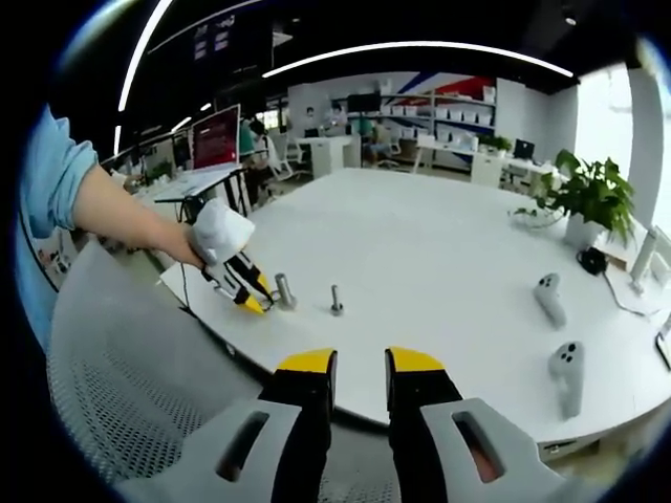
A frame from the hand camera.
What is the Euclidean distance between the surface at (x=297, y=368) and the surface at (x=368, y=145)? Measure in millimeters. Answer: Around 4616 millimeters.
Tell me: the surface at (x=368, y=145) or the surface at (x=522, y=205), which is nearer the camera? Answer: The surface at (x=522, y=205).
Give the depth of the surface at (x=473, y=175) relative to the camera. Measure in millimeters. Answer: Around 2382 millimeters.
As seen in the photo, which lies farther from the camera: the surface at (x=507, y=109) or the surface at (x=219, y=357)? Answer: The surface at (x=507, y=109).
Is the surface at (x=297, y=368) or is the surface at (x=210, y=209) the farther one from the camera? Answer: The surface at (x=210, y=209).
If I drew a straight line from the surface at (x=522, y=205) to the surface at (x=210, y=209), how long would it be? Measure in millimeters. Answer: Around 1124 millimeters.
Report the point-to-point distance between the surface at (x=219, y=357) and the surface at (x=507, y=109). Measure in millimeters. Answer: Around 5442 millimeters.
